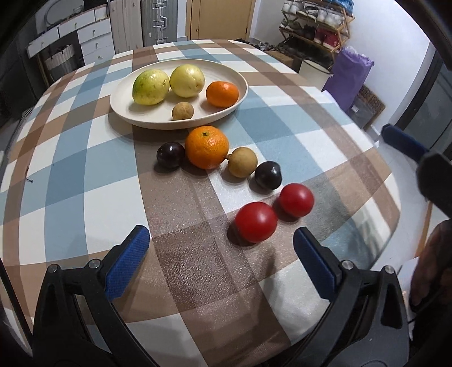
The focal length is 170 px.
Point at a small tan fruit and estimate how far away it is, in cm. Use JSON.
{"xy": [242, 163], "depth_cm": 14.7}
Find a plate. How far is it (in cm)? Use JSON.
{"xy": [156, 116], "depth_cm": 19.8}
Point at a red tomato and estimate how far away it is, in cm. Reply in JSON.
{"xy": [256, 221], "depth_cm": 11.6}
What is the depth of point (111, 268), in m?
0.061
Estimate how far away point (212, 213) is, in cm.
14.4
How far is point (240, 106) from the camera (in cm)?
23.2
